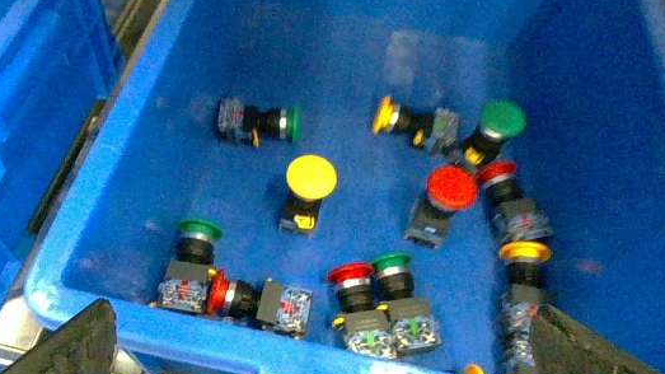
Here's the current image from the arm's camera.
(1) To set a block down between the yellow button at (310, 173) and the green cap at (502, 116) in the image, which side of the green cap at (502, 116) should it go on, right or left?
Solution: left
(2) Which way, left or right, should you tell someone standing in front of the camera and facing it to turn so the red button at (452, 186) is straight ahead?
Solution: left
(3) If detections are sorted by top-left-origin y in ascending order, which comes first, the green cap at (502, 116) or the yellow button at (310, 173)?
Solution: the green cap
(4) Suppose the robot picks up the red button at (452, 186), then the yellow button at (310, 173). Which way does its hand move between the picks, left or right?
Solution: left
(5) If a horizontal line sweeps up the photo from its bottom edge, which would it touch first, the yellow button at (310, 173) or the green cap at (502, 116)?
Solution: the yellow button
